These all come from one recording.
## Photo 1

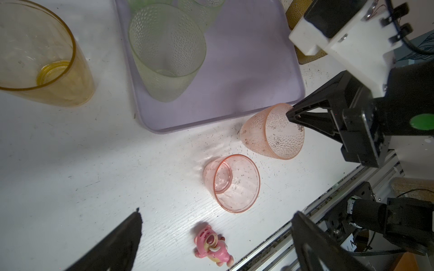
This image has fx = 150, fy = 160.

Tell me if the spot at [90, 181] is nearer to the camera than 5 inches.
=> nope
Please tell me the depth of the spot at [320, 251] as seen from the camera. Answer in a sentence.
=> That's 2.8 inches.
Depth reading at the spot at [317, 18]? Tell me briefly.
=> 4.8 inches or so.
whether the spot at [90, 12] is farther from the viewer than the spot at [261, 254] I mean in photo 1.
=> nope
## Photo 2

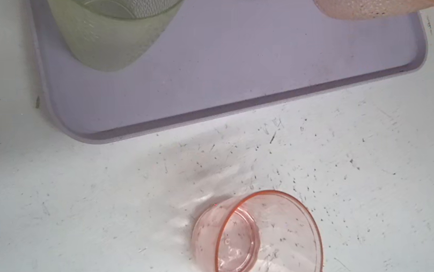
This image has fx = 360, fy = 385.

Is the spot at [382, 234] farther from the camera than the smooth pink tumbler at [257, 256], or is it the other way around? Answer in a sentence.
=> I think the spot at [382, 234].
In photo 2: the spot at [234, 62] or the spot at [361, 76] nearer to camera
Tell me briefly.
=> The spot at [234, 62], it seems.
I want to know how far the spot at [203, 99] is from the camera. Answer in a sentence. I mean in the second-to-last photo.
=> Its depth is about 11.3 inches.
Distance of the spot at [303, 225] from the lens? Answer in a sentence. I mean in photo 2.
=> Its depth is about 9.5 inches.
